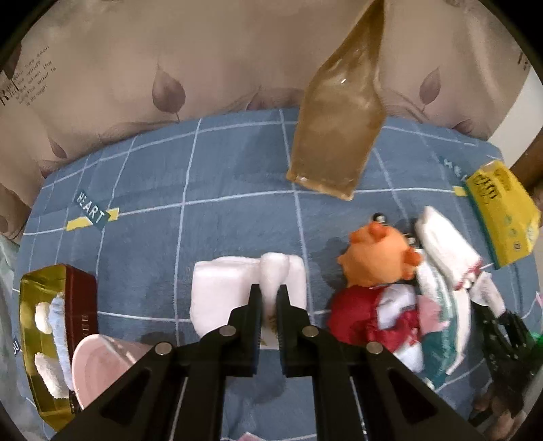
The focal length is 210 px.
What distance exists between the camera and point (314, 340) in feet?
0.224

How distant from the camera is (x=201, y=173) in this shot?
23.7 centimetres

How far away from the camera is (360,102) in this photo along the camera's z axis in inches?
4.53

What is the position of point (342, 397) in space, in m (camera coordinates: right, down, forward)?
(0.020, 0.045, 0.041)

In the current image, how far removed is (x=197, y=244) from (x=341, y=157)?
6.30 inches

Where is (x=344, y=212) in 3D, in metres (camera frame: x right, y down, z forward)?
(0.082, -0.023, 0.211)

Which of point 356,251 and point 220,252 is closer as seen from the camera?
point 356,251

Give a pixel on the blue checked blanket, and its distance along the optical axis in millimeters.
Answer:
(204, 176), 235 millimeters

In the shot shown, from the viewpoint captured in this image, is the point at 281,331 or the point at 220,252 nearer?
the point at 281,331

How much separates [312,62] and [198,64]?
6.30 inches

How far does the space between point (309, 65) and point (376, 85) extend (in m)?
0.189

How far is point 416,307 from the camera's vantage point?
0.477 feet

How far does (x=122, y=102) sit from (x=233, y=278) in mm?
331

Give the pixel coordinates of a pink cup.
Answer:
(98,359)

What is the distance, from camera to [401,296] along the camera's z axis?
149 mm

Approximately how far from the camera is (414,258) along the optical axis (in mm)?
112

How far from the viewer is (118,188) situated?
240 millimetres

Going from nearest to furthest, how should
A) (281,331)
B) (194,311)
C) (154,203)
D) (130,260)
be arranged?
(281,331) < (194,311) < (130,260) < (154,203)

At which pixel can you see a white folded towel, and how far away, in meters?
(220, 291), 0.131 meters

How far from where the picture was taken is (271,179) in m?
0.229
